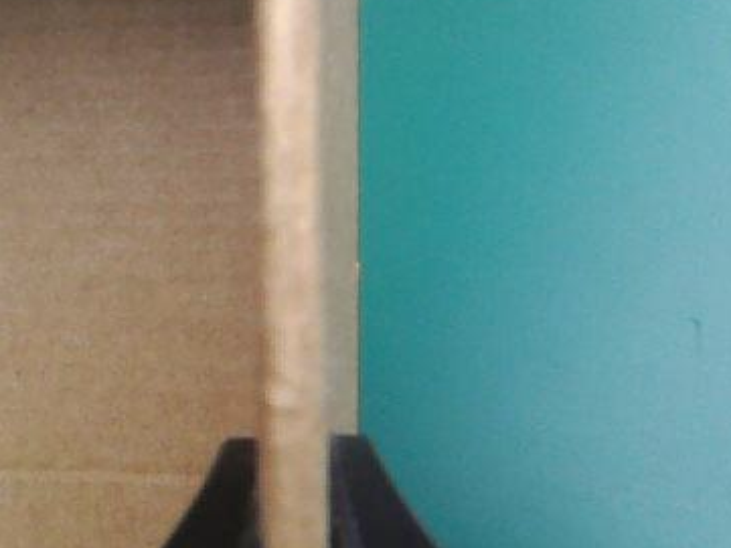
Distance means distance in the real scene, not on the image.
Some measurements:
[INFO] line length the spot at (47, 114) to the spot at (37, 453): 6.2 centimeters.
[INFO] camera depth of the spot at (691, 330): 36.5 centimeters.
[INFO] the spot at (122, 399) depth (from camera): 17.8 centimeters.
